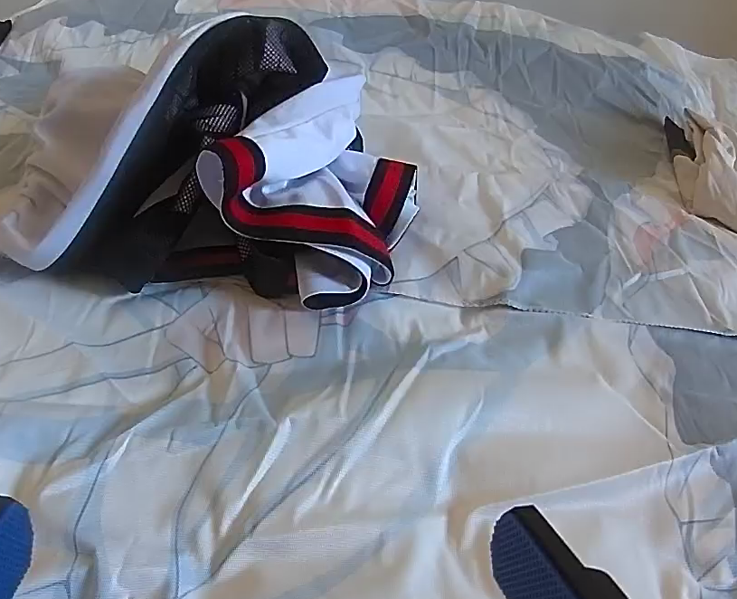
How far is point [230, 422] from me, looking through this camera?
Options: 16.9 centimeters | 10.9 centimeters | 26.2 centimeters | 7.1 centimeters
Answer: 26.2 centimeters
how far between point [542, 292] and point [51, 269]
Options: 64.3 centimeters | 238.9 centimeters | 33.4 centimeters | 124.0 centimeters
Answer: 33.4 centimeters
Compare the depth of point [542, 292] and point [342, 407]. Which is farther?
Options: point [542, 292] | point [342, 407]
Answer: point [542, 292]
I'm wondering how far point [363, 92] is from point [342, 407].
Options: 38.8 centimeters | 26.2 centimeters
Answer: 38.8 centimeters
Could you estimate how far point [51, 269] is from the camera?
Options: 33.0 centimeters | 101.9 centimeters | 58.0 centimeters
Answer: 33.0 centimeters
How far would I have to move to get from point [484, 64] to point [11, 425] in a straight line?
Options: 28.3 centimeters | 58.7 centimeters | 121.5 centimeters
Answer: 58.7 centimeters
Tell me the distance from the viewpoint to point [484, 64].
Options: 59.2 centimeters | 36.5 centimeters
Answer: 59.2 centimeters
